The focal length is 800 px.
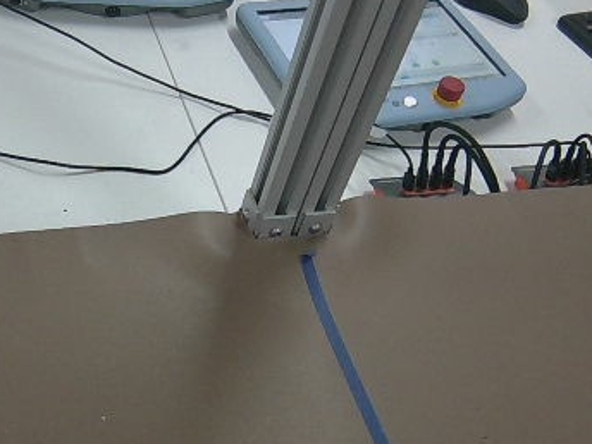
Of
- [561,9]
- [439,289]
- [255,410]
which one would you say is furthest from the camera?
[561,9]

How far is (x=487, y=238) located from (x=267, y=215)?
0.20 meters

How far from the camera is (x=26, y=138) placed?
0.76 metres

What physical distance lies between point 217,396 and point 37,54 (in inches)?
20.08

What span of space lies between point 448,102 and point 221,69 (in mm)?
255

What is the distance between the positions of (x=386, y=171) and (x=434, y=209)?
0.18 m

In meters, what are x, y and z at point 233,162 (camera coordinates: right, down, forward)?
(-0.064, -0.060, 0.814)

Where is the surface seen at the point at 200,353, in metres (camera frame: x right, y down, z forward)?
(-0.063, 0.087, 0.519)

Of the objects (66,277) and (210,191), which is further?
(210,191)

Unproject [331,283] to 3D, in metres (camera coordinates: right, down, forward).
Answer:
(0.026, 0.045, 0.592)

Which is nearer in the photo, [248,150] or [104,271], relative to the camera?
[104,271]

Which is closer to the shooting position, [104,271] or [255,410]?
[255,410]

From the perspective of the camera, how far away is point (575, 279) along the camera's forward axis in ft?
2.18

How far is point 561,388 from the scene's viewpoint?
582 millimetres

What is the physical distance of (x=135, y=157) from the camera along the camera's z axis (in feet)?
2.57

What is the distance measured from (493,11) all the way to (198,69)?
0.46m

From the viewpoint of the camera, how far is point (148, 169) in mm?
777

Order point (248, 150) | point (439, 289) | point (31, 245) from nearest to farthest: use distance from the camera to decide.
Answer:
point (31, 245), point (439, 289), point (248, 150)

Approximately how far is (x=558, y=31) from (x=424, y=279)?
67.9 centimetres

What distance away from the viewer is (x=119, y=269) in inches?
21.59

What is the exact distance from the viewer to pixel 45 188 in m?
0.73

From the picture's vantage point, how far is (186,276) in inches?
22.01

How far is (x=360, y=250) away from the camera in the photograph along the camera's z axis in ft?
2.04
